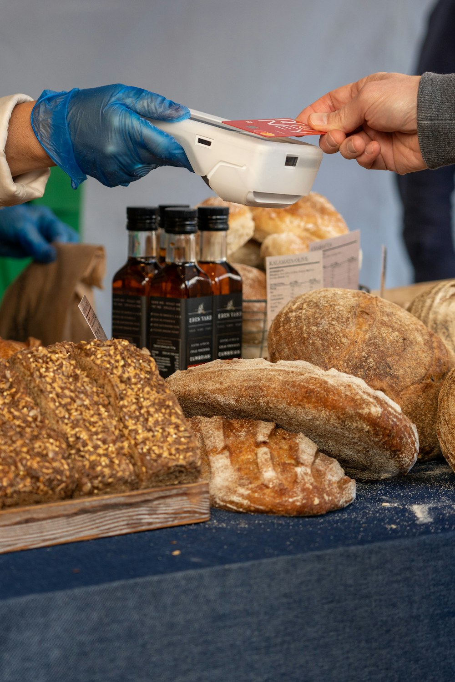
The nearer to the camera, of the dark glass bottle at (180, 301) and the scored sourdough loaf at (307, 409), is the scored sourdough loaf.
Along the camera's viewing axis, the red credit card at (274, 127) is 40 inches out.
The Euclidean distance from the red credit card at (274, 127) to the dark glass bottle at (180, 301) measures 8 inches.
Given the small white price tag at (290, 279) and the blue nitrile glove at (108, 132), the farther one from the lens is the small white price tag.
The image puts the spot at (260, 501) at a depth of 35 inches.
The spot at (82, 438) sits 34 inches from the camera.
The small white price tag at (290, 279) and the blue nitrile glove at (108, 132) sit about 12 inches from each other.
Looking through the camera, the spot at (22, 159) is about 46 inches away.
